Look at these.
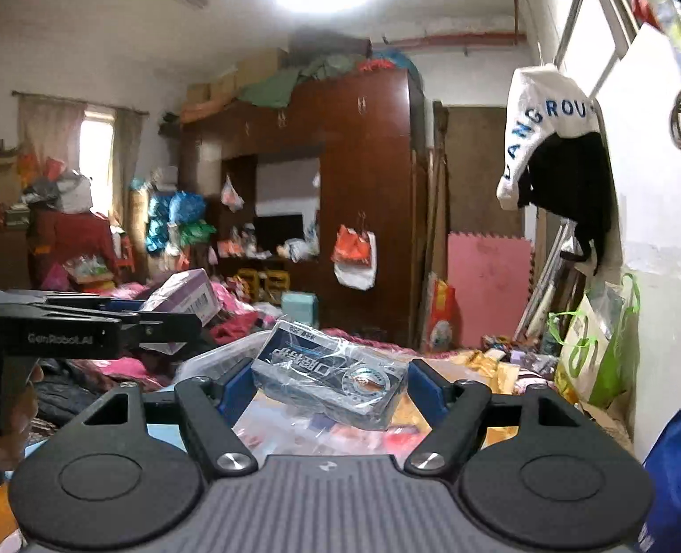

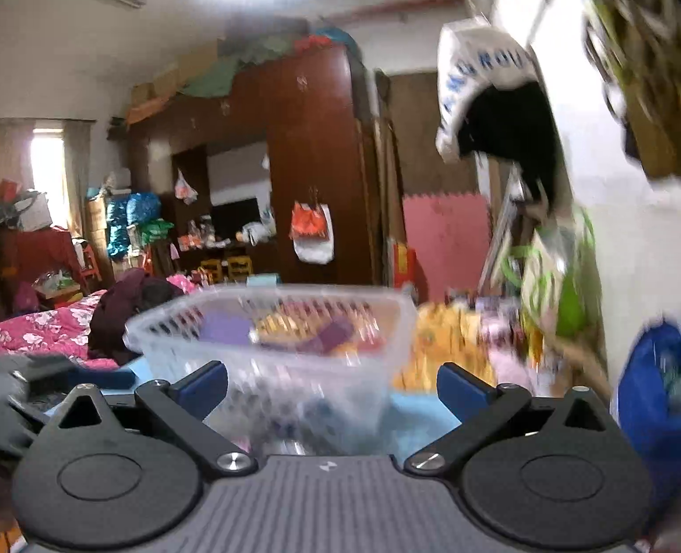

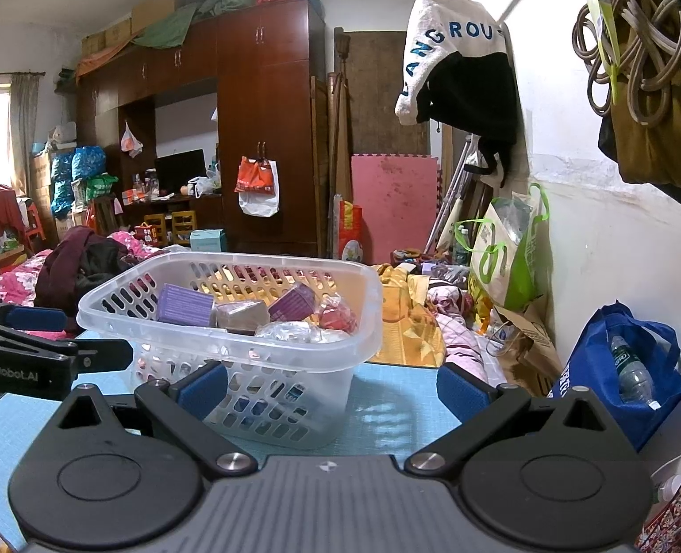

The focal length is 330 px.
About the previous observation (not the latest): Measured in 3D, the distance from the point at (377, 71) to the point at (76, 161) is 11.2 feet.
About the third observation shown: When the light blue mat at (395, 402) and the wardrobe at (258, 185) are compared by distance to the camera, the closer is the light blue mat.
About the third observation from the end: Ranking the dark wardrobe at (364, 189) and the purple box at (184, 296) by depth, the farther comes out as the dark wardrobe.
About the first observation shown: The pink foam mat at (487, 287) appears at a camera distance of 8.4 feet.
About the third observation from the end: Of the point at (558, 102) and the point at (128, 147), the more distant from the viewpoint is the point at (128, 147).
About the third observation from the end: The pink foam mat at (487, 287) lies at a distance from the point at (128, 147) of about 13.5 feet.
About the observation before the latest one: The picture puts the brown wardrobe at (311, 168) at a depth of 8.2 feet.
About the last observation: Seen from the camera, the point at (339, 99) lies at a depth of 8.1 feet.
